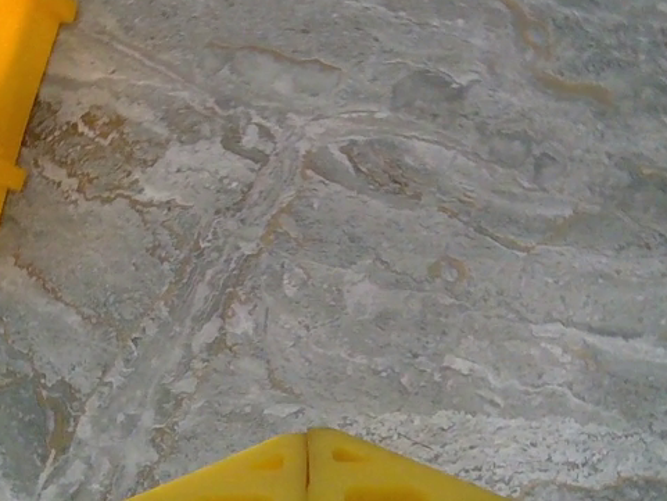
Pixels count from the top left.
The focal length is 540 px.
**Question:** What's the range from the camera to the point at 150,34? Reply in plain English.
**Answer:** The point at 150,34 sits 261 mm from the camera.

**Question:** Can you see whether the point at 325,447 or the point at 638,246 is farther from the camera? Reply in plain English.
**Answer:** In this photo, of the point at 325,447 and the point at 638,246, the more distant one is the point at 638,246.

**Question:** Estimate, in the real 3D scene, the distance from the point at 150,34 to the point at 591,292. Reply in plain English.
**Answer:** The point at 150,34 and the point at 591,292 sit about 230 mm from each other.

